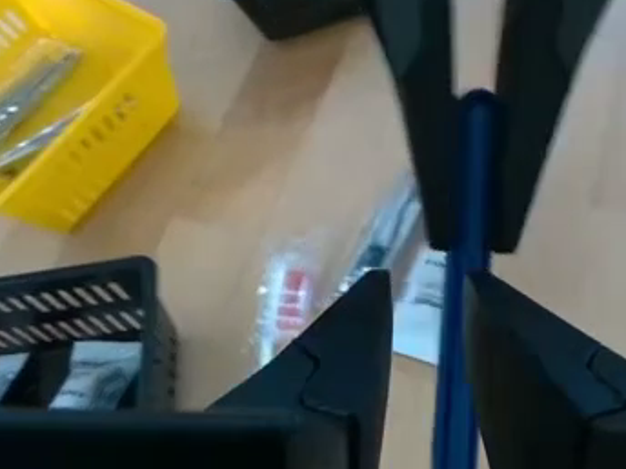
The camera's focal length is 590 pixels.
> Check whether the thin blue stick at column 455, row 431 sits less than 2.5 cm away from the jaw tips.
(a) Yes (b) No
(b) No
